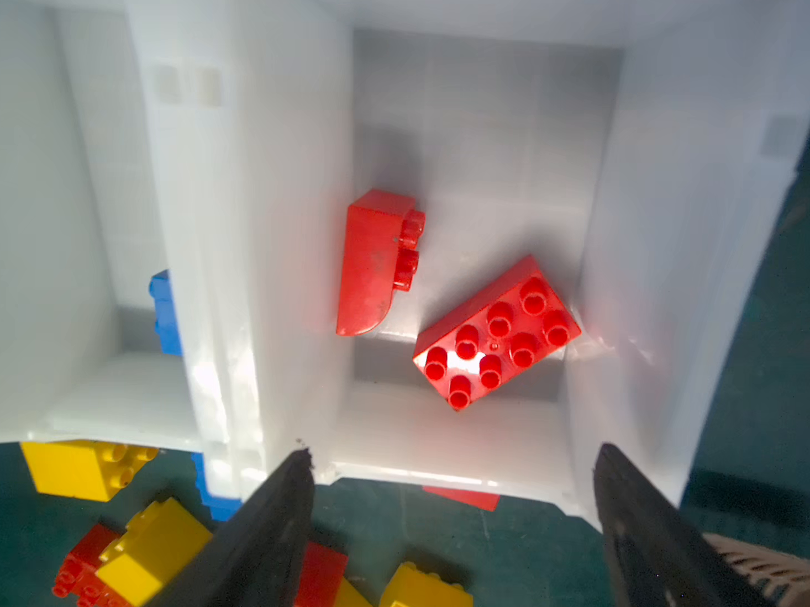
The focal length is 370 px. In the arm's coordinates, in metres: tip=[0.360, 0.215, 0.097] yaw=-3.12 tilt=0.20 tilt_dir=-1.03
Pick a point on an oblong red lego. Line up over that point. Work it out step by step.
Oblong red lego: pixel (498, 332)
Going straight down, the gripper lands at: (454, 345)
Gap right in the picture ≈ 0.017 m
Gap up in the picture ≈ 0.007 m
Picture right, in the arm's axes = (cos(yaw), sin(yaw)) = (cos(-3.12), sin(-3.12)) = (-1.000, -0.022)
Picture up, in the arm's axes = (-sin(yaw), cos(yaw)) = (0.022, -1.000)
Move = gap right × picture right + gap up × picture up = 0.017 × (-1.000, -0.022) + 0.007 × (0.022, -1.000) = (-0.017, -0.007) m
Goal = tip + move = (0.360, 0.215) + (-0.017, -0.007) = (0.343, 0.208) m
Distance to move = √((-0.017)² + (-0.007)²) = 0.018 m
Lined up before the move (within 0.02 m)? 0.018 < 0.02, so yes
